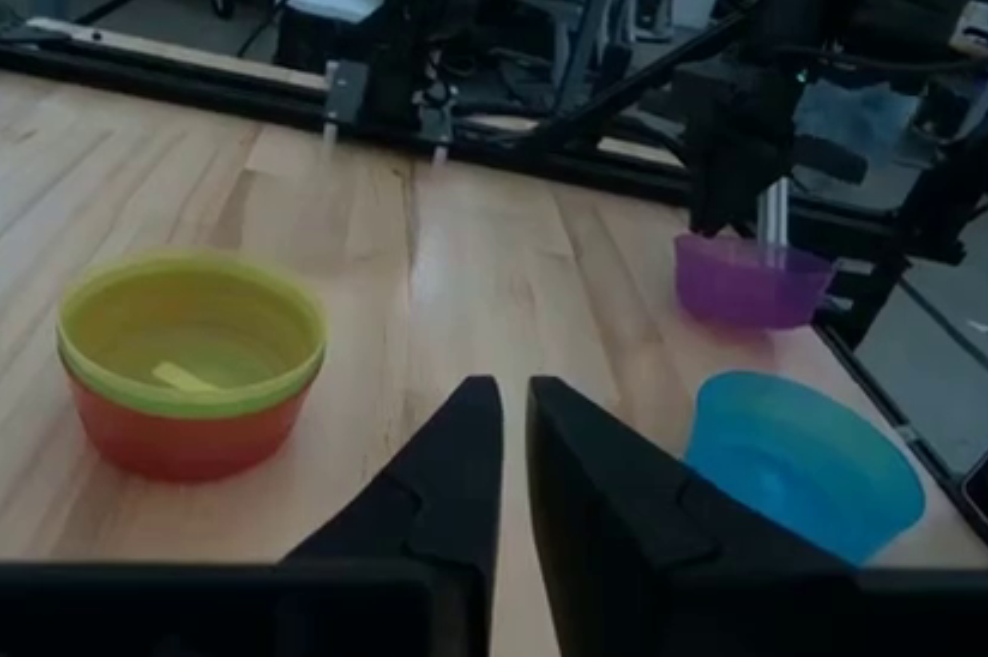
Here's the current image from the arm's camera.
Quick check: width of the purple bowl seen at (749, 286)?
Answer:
11.0 cm
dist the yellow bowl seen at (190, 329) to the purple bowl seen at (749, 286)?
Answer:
39.8 cm
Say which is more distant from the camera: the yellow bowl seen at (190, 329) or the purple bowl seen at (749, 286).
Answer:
the purple bowl
